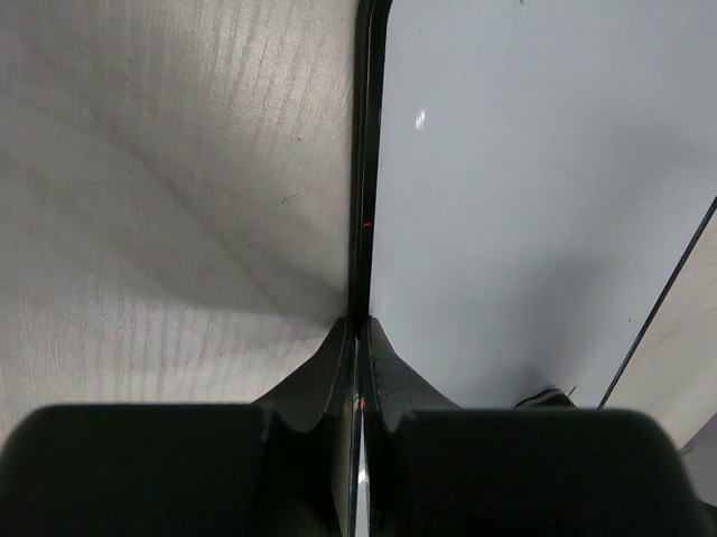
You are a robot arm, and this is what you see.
| range to pixel (241, 254) | 4.5 inches |
| farther from lens, pixel (290, 300) or pixel (505, 299) | pixel (505, 299) |
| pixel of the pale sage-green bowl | no pale sage-green bowl in this image |
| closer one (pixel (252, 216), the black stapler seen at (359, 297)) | black stapler not found |
